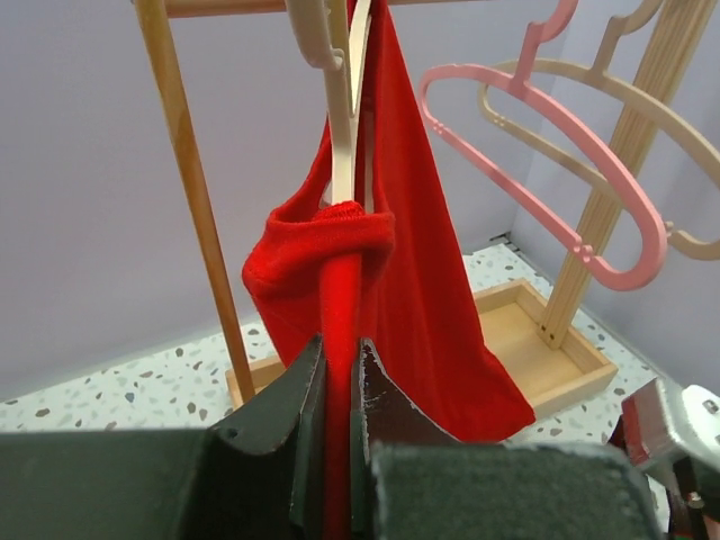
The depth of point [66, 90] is 0.510 metres.
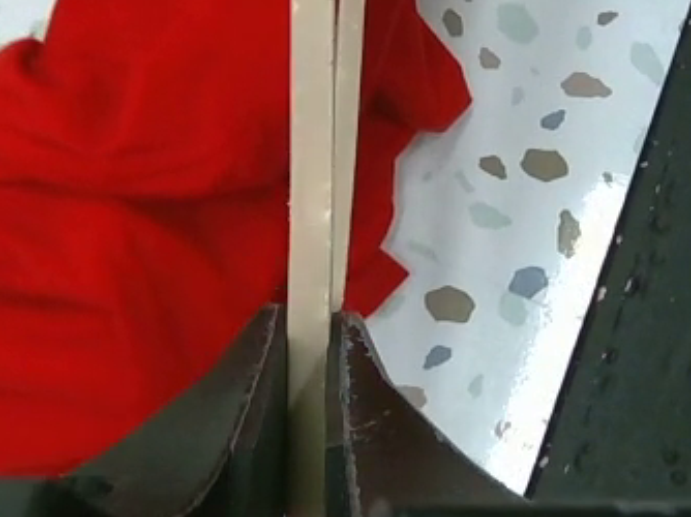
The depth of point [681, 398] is 0.300 metres.
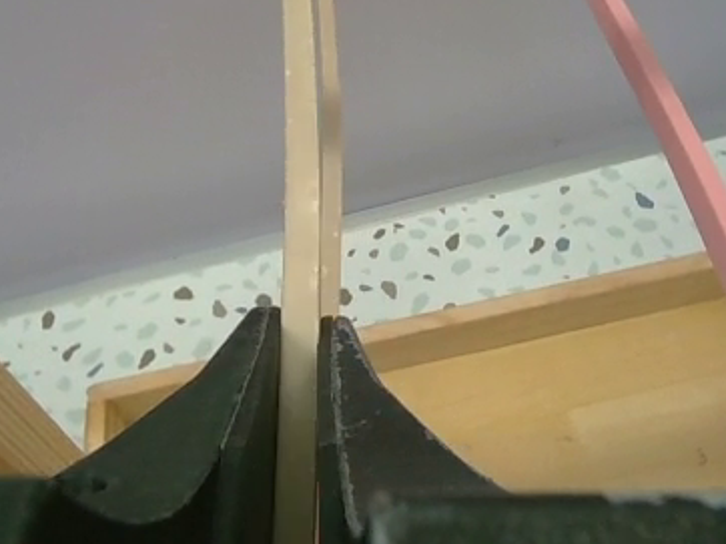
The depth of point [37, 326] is 0.717 metres.
